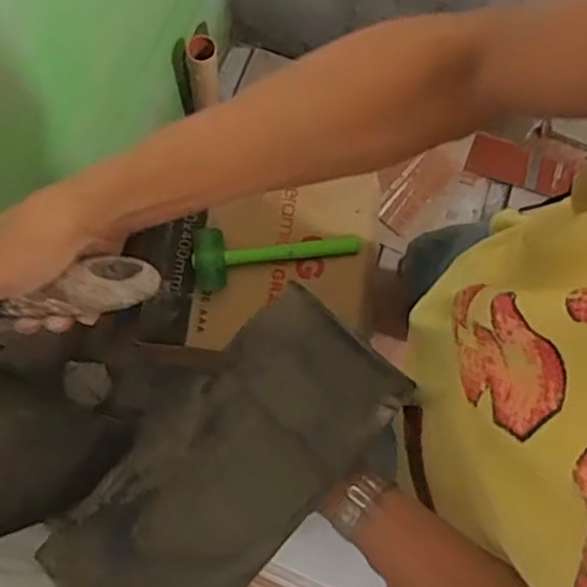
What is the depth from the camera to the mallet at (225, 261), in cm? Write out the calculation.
Edges: (193, 242), (359, 253)
Actual span across the view ~ 32.5 cm
Apparent span = sqrt((359 - 193)**2 + (253 - 242)**2) = 166 px
Focal length ~ 640 px
Depth = focal length * actual span / apparent span = 640 * 32.5 / 166 = 125.3 cm
